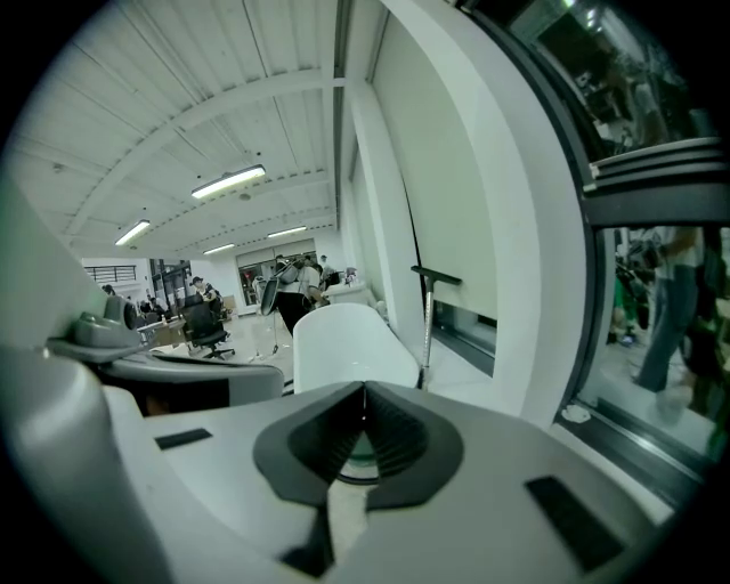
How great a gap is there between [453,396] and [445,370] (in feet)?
0.625

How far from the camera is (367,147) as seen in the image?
37.99 inches

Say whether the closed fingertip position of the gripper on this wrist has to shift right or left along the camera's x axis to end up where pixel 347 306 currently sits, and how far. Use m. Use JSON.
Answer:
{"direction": "left", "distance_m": 0.185}

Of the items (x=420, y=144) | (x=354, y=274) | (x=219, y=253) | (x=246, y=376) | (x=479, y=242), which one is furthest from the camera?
(x=219, y=253)

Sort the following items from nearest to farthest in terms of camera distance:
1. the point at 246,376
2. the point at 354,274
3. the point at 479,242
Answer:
the point at 246,376, the point at 479,242, the point at 354,274

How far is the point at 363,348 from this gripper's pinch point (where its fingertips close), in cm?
139.6

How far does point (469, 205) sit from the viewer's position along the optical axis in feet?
1.862

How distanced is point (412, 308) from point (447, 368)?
0.448 meters

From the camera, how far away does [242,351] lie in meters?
2.430

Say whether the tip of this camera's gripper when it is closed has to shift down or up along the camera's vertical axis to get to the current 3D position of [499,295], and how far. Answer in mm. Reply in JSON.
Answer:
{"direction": "up", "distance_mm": 50}

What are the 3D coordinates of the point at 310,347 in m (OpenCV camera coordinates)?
(-0.438, 0.413, 1.269)

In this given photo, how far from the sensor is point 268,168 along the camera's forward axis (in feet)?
7.128

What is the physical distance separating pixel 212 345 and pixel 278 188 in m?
2.841

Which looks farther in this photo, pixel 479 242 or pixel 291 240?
pixel 291 240

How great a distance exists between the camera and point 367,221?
2.128 metres

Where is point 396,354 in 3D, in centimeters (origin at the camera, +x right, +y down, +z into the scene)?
(16.5, 34.1, 93.9)

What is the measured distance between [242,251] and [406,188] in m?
5.121

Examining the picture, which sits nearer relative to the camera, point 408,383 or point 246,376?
point 246,376

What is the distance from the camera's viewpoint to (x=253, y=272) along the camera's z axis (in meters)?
4.347

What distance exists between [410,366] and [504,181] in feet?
2.462

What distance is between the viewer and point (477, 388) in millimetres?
601

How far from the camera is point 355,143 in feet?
5.742

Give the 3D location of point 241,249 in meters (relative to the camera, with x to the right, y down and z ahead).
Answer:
(-3.667, -1.308, 4.279)

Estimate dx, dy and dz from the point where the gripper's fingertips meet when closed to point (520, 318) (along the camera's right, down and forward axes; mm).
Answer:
(267, -11, 127)

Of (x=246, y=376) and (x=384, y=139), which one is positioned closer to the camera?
(x=246, y=376)

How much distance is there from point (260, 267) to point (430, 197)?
16.022 feet

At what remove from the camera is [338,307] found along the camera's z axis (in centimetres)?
162.7
